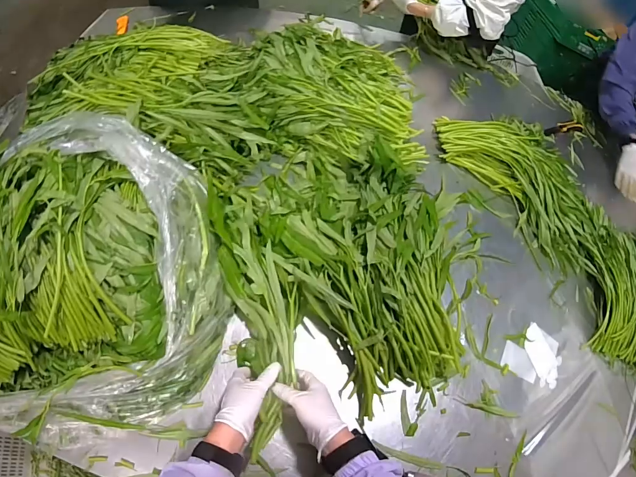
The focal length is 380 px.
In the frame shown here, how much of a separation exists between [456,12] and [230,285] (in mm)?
935

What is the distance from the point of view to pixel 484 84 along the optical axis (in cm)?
102.8

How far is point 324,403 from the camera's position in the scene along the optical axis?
0.47 metres

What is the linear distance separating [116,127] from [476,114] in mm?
891

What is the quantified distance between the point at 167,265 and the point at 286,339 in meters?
0.20

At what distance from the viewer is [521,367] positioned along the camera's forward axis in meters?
0.62

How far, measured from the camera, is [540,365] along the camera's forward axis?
62.5 cm

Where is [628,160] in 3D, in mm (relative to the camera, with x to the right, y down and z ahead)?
(949, -258, 857)

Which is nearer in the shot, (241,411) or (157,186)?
(241,411)

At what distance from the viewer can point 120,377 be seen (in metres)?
0.46

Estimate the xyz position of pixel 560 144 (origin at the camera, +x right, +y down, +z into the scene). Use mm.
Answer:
(713, -285, 937)

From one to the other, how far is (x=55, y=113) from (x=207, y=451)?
69.5 centimetres

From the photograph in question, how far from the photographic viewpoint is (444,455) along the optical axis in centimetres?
53.2

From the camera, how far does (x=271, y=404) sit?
0.50 metres

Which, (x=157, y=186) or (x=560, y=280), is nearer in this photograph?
(x=157, y=186)

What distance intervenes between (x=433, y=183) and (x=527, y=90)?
639mm

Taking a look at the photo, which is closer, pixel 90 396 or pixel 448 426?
pixel 90 396

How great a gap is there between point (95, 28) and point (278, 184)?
1.02 m

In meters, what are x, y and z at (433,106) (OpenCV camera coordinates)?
(0.315, -0.354, 0.953)

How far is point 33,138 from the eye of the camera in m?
0.55

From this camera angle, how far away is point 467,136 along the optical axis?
2.621 ft
